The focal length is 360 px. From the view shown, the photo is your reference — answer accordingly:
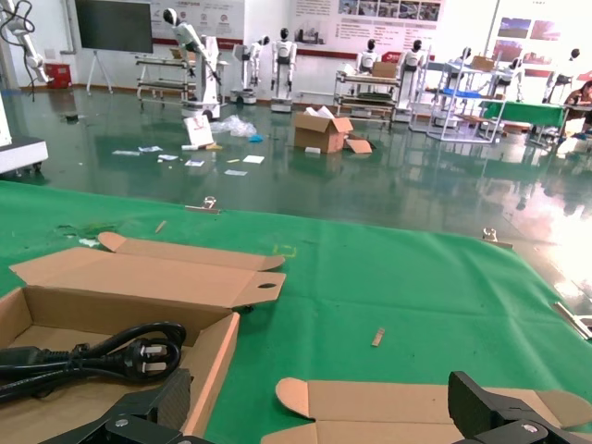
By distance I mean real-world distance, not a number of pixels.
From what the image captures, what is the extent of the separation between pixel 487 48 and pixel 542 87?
0.872 m

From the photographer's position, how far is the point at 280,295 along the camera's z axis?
50.4cm

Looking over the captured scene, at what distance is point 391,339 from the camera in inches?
17.64

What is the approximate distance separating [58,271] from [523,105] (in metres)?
4.841

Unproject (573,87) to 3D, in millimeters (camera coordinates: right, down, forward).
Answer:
(3474, -1731, 4524)

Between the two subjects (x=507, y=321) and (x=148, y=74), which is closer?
(x=507, y=321)

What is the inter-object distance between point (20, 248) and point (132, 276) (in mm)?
237

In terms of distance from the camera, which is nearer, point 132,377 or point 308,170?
point 132,377

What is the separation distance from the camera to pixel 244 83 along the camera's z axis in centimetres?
543.7

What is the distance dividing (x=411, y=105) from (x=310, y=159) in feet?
7.597

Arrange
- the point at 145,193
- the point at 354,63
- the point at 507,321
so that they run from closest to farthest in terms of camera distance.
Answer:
the point at 507,321, the point at 145,193, the point at 354,63

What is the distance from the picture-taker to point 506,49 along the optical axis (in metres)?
4.652

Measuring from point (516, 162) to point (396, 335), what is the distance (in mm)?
4334

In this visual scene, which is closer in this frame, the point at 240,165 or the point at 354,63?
the point at 240,165

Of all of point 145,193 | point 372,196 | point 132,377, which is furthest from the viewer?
point 372,196

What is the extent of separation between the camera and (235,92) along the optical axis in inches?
217.56

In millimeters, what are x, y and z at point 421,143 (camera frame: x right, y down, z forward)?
(1466, -958, 4299)

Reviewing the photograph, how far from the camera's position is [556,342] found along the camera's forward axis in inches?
18.23

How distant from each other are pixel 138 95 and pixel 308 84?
253.1 centimetres

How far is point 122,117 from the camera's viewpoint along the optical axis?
4446 millimetres

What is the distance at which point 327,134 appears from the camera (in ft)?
12.483

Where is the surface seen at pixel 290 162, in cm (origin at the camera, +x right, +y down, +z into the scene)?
(-6.9, -60.3, 352.9)

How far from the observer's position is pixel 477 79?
4.573 meters
